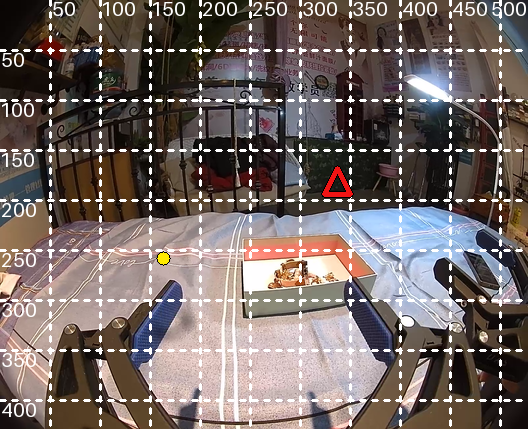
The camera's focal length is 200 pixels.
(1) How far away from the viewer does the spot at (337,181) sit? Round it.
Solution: It's about 264 cm away.
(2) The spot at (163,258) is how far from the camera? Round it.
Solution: Estimated at 37 cm.
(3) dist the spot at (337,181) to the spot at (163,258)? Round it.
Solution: That's roughly 265 cm.
